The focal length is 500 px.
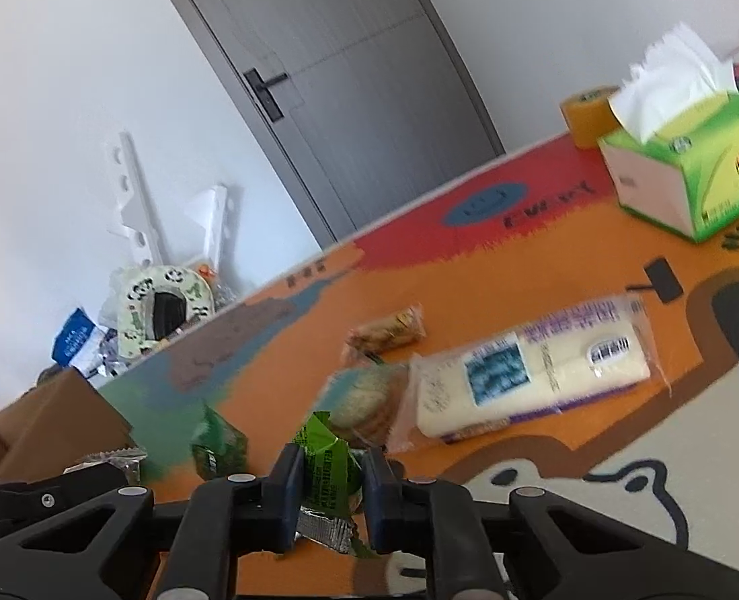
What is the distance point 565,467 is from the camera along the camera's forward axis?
0.188m

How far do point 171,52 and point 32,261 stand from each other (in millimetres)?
1035

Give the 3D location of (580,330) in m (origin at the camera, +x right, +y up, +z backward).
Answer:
(0.095, -0.012, -0.211)

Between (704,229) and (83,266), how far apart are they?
2.085 metres

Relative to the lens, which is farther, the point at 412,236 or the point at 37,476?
the point at 412,236

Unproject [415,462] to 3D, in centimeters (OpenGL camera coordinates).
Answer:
(2.3, -7.8, -23.3)

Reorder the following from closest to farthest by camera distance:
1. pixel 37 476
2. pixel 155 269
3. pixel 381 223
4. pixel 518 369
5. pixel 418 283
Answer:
pixel 518 369
pixel 37 476
pixel 418 283
pixel 381 223
pixel 155 269

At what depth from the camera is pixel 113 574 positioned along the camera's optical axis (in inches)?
2.36

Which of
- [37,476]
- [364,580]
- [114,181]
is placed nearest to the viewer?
[364,580]

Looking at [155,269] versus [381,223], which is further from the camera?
[155,269]

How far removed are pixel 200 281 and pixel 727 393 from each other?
162.8 cm

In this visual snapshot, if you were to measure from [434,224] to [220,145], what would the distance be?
1489 mm

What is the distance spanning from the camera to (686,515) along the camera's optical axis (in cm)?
14.0

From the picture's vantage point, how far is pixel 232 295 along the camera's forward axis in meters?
1.924

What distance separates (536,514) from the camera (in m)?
0.080

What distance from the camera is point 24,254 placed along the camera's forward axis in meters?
1.761

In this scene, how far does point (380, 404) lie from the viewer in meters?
0.257

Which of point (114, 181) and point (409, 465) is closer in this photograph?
point (409, 465)

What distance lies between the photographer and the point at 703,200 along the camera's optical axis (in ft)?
0.806

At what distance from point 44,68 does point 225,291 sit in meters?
1.189

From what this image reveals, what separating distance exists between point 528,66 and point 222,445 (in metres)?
1.390

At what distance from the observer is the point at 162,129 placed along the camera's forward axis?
66.84 inches

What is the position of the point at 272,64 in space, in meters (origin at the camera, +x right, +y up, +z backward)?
(-0.339, 0.872, -1.684)
